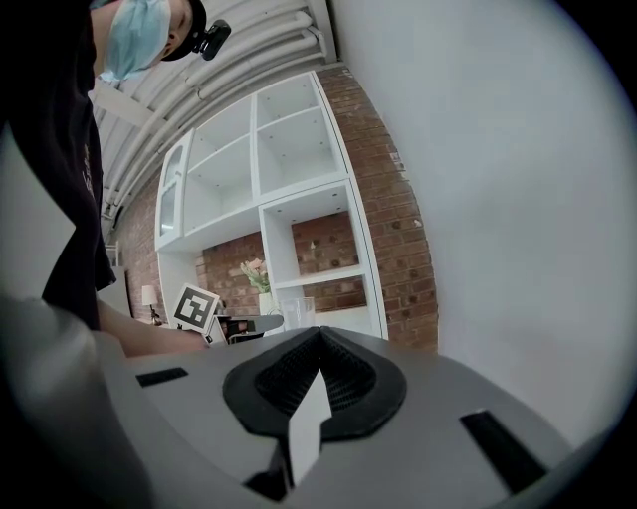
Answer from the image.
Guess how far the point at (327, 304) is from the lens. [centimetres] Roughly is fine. 70 centimetres
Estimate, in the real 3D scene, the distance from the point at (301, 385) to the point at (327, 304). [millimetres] 642 millimetres
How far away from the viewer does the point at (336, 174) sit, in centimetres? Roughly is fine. 39 centimetres
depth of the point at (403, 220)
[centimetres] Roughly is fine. 65 centimetres
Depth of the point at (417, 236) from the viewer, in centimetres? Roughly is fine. 63 centimetres
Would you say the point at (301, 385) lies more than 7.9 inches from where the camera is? no
